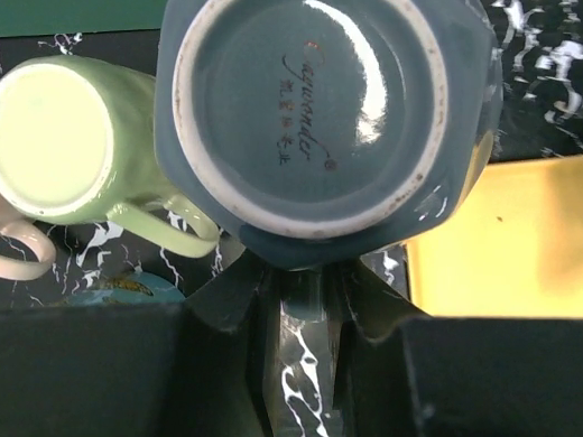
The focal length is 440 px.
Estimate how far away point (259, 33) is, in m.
0.072
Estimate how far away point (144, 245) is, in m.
0.293
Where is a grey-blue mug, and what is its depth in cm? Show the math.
Position in the image: (313, 99)
Opposite edges: (160, 162), (487, 21)
Apparent size = √((487 - 160)² + (162 - 21)²) = 356 px
True size ≈ 6.3 cm
Depth = focal length · true size / apparent size = 440 · 6.3 / 356 = 7.8 cm
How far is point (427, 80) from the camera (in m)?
0.070
